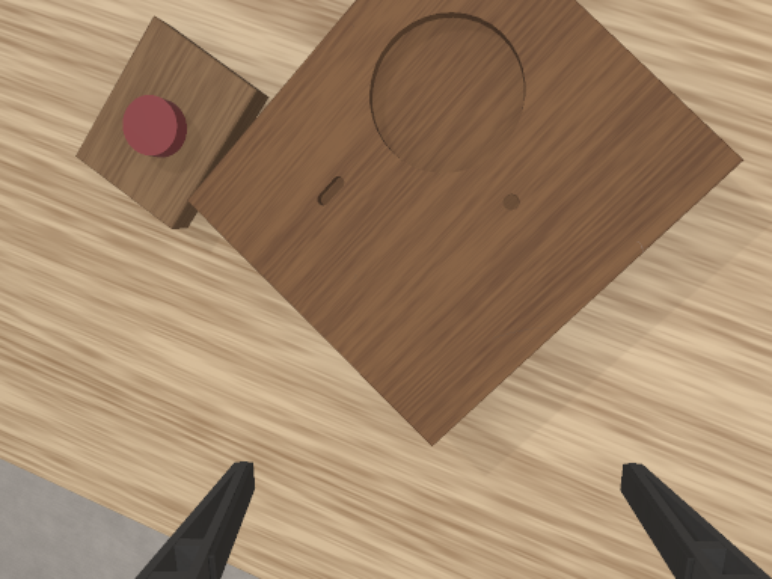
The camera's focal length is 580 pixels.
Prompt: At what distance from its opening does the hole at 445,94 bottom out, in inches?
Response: 0.2 inches

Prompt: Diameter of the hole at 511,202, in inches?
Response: 0.2 inches

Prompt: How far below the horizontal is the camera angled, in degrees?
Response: 78 deg

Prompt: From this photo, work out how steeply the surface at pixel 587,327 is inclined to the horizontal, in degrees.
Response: 0 deg

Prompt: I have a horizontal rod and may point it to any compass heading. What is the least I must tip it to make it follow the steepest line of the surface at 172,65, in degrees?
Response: 0 deg

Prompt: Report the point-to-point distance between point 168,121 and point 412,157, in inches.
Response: 3.6 inches

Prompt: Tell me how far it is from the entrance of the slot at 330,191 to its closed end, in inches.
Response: 0.2 inches

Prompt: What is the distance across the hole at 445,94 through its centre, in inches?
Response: 2.0 inches

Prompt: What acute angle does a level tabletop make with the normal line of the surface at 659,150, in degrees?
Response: 90 deg

